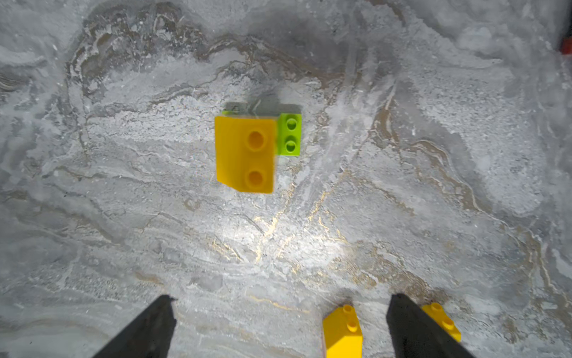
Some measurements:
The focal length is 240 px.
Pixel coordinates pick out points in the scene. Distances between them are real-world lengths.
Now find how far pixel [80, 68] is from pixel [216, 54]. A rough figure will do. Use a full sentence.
distance from pixel [216, 54] to pixel [80, 68] is roughly 0.11 metres
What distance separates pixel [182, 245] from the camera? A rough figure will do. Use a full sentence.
The distance between the lens and pixel [182, 245] is 0.23 metres.
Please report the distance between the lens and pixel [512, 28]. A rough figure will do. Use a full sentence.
Along the camera's viewing axis, pixel [512, 28] is 0.18 metres out.
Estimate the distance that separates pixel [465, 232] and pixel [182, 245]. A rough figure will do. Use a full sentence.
A straight line from pixel [465, 232] to pixel [182, 245] would be 0.26 metres long.
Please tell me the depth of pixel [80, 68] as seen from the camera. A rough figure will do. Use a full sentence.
From the viewpoint of this photo, pixel [80, 68] is 0.19 metres away.
